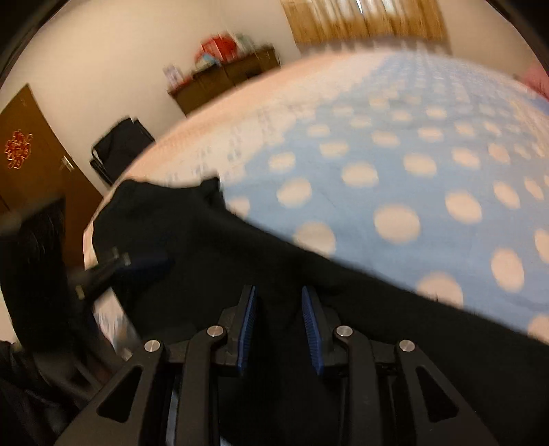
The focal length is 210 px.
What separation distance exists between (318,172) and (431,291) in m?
0.14

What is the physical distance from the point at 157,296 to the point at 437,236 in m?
0.22

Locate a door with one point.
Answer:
(31,154)

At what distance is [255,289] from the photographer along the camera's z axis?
0.11 metres

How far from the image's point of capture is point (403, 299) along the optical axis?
0.10 m

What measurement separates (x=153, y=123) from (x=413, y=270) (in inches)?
91.99

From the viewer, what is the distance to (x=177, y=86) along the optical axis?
4.867 feet

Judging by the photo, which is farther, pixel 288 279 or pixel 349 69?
pixel 349 69

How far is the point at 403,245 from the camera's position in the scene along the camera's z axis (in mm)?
114

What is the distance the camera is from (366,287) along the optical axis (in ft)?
0.35

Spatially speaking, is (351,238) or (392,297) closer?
(392,297)

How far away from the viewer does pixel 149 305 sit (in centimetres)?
15.3

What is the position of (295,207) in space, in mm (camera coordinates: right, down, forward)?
(15, -23, 169)

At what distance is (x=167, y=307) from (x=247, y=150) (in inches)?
8.76

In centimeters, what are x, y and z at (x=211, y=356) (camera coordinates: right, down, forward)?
(-2.3, 4.3, 6.4)

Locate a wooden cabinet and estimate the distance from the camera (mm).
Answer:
[226,79], 1534 mm

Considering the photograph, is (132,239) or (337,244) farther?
(132,239)

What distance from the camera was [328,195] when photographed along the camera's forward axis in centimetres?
16.4

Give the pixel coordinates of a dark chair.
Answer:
[120,144]

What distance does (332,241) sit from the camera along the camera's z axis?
136 mm
